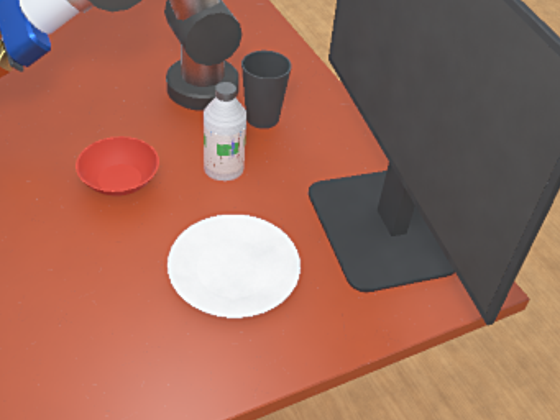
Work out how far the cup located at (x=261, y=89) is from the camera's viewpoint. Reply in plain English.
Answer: Its depth is about 112 cm.
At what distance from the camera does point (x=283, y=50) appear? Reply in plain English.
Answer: Depth: 137 cm.
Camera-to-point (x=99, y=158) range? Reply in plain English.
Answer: Looks like 109 cm.
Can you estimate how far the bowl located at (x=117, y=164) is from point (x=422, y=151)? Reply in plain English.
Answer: Around 49 cm.
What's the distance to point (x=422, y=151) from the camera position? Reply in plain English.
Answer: Approximately 87 cm.
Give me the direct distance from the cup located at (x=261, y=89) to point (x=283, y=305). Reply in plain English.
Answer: 37 cm
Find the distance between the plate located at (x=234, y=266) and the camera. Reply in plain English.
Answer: I'd estimate 98 cm.
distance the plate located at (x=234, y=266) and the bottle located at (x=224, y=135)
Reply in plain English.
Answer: Just about 20 cm.
